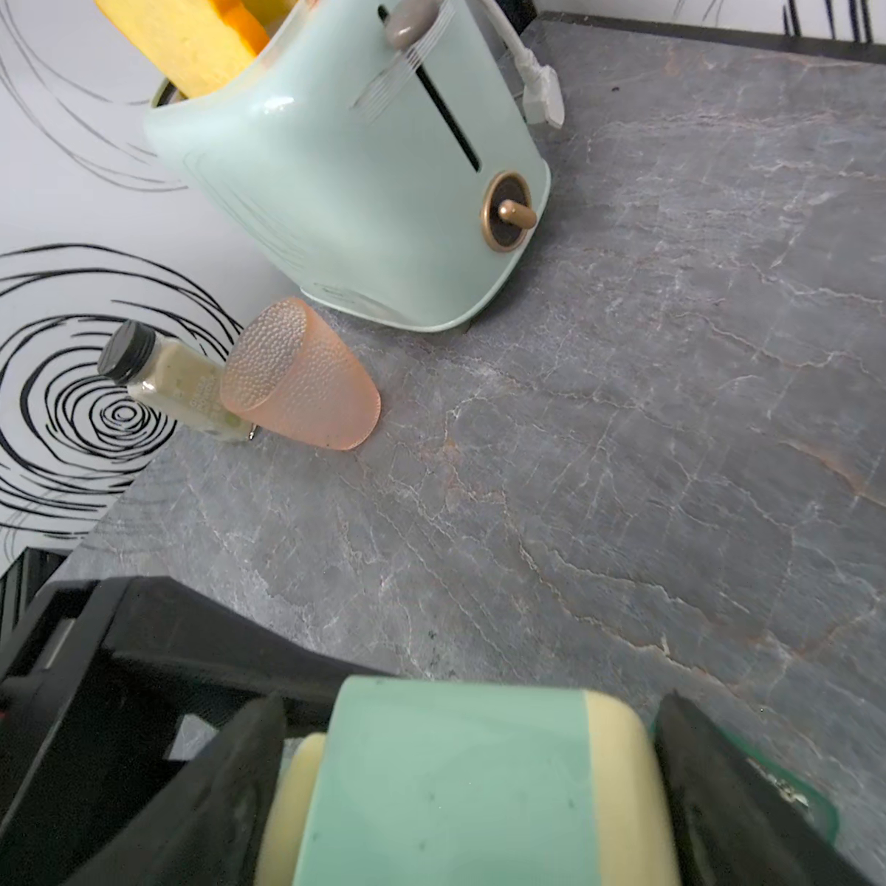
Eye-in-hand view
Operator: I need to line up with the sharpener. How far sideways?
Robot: 4 millimetres left
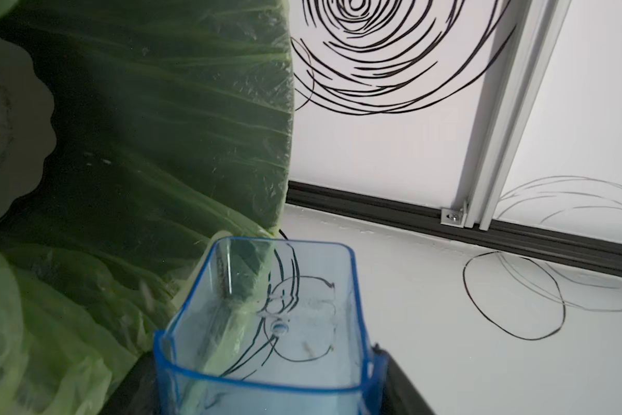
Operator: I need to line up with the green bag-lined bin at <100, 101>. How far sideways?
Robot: 130 millimetres left
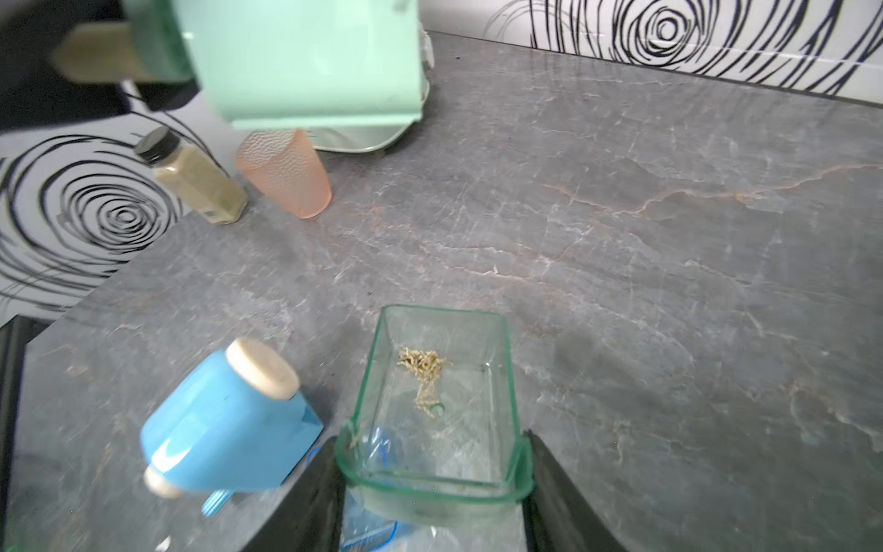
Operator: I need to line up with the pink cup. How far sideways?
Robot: 145 millimetres left
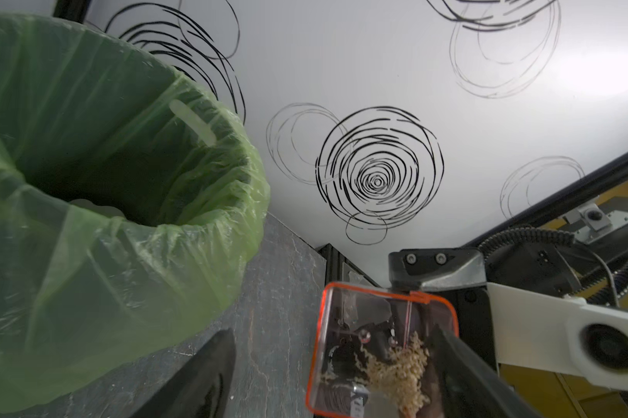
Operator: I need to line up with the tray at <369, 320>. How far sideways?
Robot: 16 millimetres right
